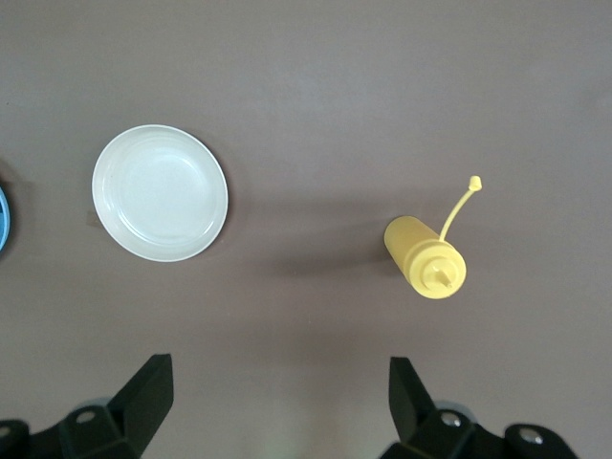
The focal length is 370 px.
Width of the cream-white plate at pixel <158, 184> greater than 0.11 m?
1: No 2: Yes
2
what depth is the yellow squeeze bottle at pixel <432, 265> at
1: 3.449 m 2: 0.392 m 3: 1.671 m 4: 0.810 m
2
